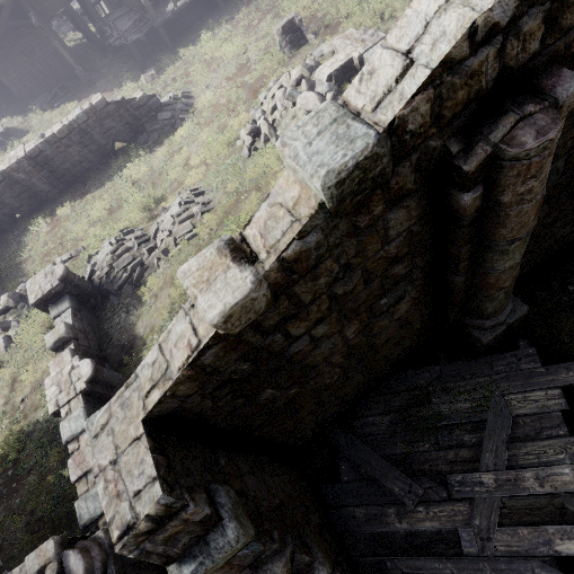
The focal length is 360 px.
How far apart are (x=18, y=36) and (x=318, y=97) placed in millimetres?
27917

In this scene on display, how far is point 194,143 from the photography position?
1830 cm

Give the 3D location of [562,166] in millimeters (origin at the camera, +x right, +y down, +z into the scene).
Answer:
(3826, -1659, 4938)

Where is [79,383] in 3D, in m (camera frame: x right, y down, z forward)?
(-5.85, 2.79, 10.37)

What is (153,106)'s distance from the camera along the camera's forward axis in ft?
67.8

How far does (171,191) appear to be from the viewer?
16920 millimetres

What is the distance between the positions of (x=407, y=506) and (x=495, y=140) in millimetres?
5833

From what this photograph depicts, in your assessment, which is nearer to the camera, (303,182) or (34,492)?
(303,182)

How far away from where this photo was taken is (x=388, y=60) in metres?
3.02

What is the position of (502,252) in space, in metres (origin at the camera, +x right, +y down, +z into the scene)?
(2.68, -0.42, 4.38)

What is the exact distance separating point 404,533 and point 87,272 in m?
14.7

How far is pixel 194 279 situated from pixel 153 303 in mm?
10490

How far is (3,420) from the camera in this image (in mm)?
12689

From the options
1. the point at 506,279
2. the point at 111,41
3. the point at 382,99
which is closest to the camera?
the point at 382,99

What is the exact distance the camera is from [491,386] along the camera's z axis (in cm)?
614

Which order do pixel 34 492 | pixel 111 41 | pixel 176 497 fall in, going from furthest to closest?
pixel 111 41, pixel 34 492, pixel 176 497

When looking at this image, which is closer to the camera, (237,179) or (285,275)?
(285,275)

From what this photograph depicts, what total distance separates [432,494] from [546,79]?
5972 millimetres

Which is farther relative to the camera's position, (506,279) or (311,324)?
(506,279)

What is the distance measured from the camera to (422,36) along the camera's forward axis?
2.88 meters

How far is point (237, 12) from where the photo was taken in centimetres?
2544

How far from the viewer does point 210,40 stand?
23386 mm

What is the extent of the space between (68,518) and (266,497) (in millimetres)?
8254
